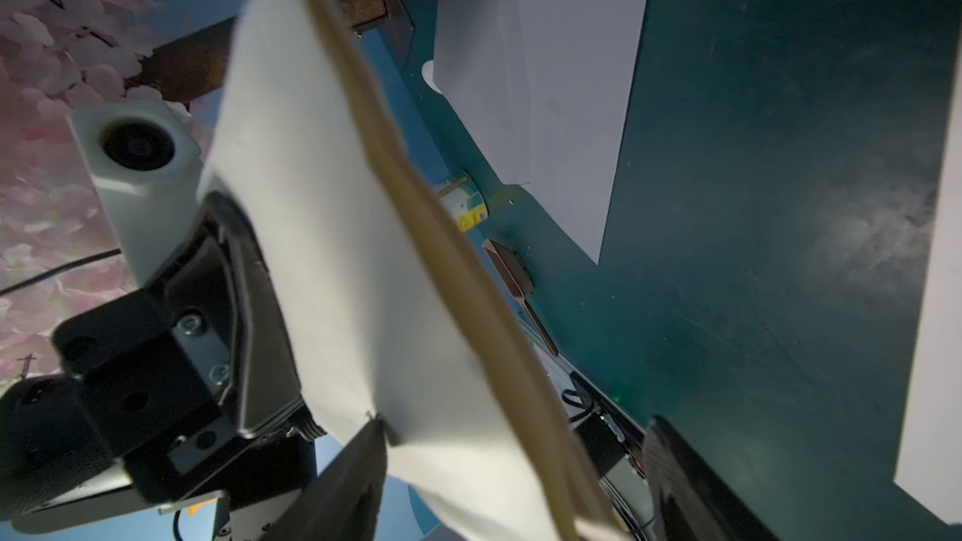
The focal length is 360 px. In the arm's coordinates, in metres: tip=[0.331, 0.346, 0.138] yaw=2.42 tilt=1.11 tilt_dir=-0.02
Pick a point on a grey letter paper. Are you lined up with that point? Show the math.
Grey letter paper: at (548, 82)
Spot straight below the gripper: (809, 209)
Offset right in the picture: about -0.143 m
Offset up in the picture: about -0.045 m (measured in the arm's xy plane; from this camera angle, the point appears above the landing spot)
Picture right, in the arm's axes = (cos(yaw), sin(yaw)) = (cos(2.42), sin(2.42)) = (-0.751, 0.661)
Picture up, in the arm's axes = (-sin(yaw), cos(yaw)) = (-0.661, -0.751)
Move = offset right * picture right + offset up * picture up = -0.143 * (-0.751, 0.661) + (-0.045) * (-0.661, -0.751) = (0.137, -0.061) m
Target = tip + move = (0.331, 0.346) + (0.137, -0.061) = (0.468, 0.285) m
Length of the move = sqrt(0.137^2 + (-0.061)^2) = 0.150 m
Lined up (within 0.02 m)? 0.150 >= 0.02, so no
